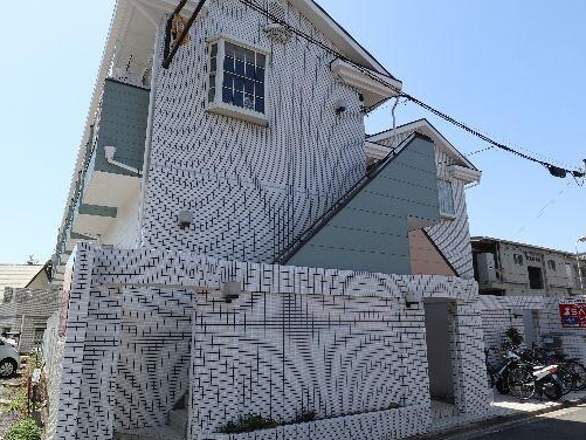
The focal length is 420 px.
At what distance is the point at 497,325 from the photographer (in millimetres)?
14570

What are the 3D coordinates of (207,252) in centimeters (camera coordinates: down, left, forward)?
(74, 196, 964)

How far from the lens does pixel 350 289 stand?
8.37 m

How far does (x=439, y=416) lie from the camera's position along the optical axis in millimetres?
9523

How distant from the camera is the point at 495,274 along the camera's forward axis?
28.2 metres

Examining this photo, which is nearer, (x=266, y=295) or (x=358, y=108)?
(x=266, y=295)

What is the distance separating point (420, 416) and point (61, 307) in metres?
7.04

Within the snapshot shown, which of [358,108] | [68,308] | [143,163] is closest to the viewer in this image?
[68,308]

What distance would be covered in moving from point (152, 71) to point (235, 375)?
7.23 meters

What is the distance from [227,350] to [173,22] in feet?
26.2

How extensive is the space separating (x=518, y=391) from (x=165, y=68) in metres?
12.7

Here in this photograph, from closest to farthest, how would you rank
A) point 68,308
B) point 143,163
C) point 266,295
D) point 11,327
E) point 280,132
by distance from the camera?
point 68,308 → point 266,295 → point 143,163 → point 280,132 → point 11,327

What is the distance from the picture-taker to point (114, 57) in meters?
12.0

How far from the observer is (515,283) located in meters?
29.1

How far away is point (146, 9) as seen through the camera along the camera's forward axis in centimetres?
1011

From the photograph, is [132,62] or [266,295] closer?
[266,295]

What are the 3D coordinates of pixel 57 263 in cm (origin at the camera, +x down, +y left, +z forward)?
(218, 1164, 2080)

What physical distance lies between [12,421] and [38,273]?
3484 cm

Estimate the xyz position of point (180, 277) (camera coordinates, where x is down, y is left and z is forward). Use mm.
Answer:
(899, 1741, 6501)

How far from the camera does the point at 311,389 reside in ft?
24.5

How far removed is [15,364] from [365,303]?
15499 mm

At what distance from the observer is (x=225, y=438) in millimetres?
6119

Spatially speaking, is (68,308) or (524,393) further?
(524,393)
